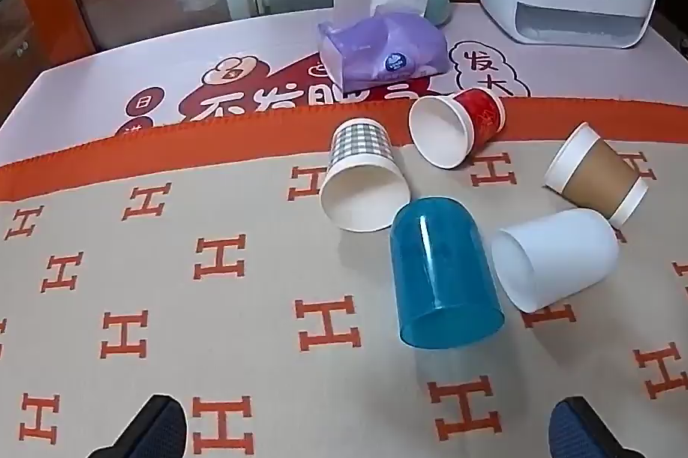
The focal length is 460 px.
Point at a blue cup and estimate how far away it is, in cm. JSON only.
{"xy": [445, 288], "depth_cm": 29.6}
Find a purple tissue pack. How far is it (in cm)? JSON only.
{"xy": [386, 48], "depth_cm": 48.7}
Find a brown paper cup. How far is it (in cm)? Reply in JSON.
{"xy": [587, 170], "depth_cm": 36.5}
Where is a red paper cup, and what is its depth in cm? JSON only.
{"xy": [449, 126], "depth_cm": 40.9}
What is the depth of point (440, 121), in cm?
41.2
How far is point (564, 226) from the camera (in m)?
0.33
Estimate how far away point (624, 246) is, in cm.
38.2
